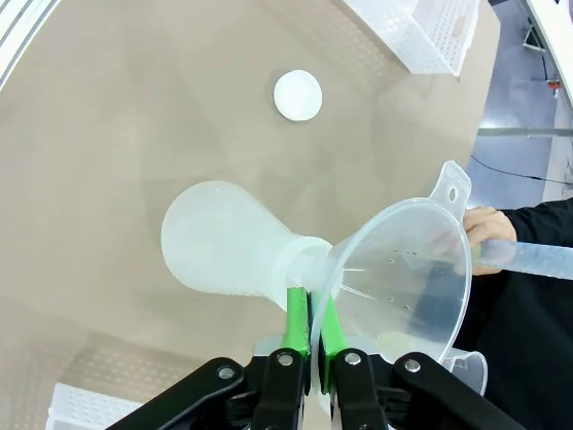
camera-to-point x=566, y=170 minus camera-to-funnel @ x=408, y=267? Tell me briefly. Point x=566, y=170 is 323.0 centimetres farther back.
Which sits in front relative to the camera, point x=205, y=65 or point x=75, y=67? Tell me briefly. The closer one is point x=75, y=67.
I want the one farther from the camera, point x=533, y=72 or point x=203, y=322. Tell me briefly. Point x=533, y=72 is more distant.
